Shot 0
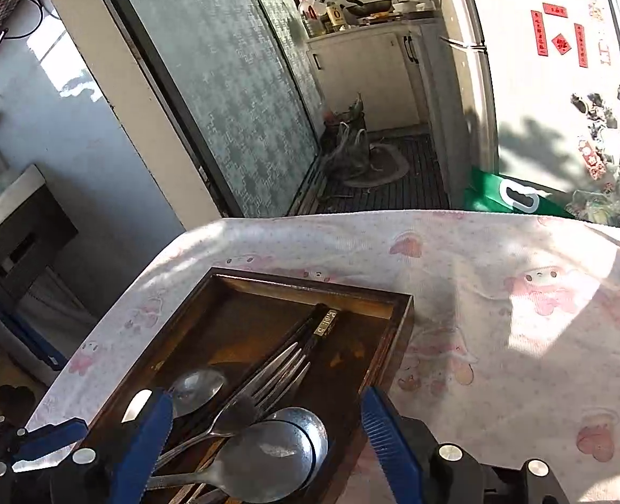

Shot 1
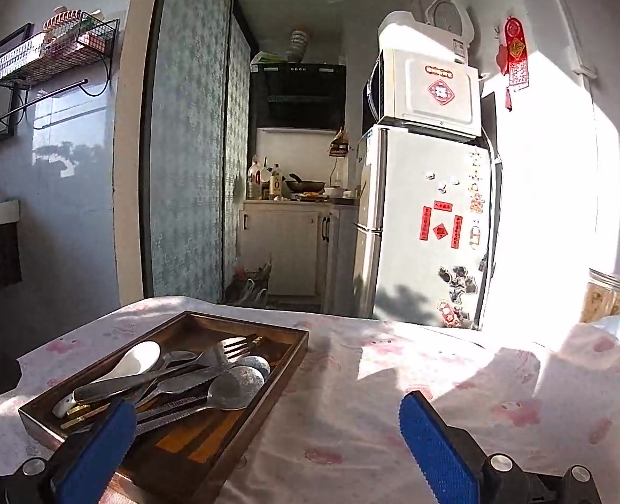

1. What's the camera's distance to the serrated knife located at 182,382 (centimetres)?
25.2 centimeters
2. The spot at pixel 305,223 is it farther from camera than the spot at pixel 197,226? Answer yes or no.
yes
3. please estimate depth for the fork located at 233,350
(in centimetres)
32.9 centimeters
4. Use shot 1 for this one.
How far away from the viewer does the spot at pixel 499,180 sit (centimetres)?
91.7 centimeters
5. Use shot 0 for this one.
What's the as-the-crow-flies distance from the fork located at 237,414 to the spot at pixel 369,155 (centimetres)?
173.6 centimeters
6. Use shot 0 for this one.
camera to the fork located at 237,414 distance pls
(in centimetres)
15.9 centimeters
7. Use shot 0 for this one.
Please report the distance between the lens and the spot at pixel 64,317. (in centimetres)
89.4 centimeters
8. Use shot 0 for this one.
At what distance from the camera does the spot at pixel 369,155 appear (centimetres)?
173.7 centimeters
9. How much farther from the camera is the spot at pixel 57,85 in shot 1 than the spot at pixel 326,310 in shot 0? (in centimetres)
39.5 centimeters
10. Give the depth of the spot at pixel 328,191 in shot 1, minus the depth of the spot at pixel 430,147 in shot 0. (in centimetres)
59.8 centimeters
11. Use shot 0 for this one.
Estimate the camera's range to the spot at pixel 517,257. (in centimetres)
22.5 centimeters
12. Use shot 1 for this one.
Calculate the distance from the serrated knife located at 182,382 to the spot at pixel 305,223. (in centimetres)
199.7 centimeters
